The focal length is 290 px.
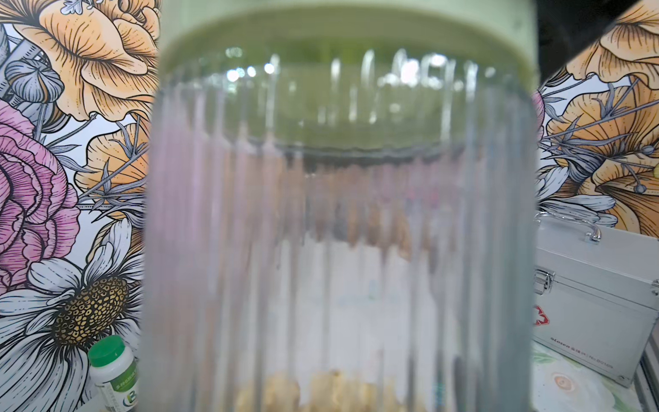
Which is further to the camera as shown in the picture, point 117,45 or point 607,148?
point 607,148

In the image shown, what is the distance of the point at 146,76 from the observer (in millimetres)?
477

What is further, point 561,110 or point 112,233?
point 561,110

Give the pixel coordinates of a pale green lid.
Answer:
(349,12)

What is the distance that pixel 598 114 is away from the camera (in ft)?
1.632

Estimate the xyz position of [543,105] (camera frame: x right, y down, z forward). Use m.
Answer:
(0.408, -0.180, 0.537)

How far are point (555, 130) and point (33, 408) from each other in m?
0.946

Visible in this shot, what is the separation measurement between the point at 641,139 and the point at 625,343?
31.7cm

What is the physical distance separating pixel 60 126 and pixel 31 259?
17.1 centimetres

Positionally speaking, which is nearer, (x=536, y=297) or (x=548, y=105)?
(x=536, y=297)

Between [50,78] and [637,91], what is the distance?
0.882m

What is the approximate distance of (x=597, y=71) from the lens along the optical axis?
480 mm

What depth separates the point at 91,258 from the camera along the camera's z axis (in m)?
0.446

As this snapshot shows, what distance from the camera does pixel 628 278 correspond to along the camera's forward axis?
38.3cm

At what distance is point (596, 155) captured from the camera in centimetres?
51.6

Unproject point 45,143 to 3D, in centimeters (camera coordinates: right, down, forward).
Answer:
(-37.7, -7.7, 38.6)

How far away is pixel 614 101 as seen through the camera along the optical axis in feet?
1.577

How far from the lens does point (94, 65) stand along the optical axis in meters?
0.419
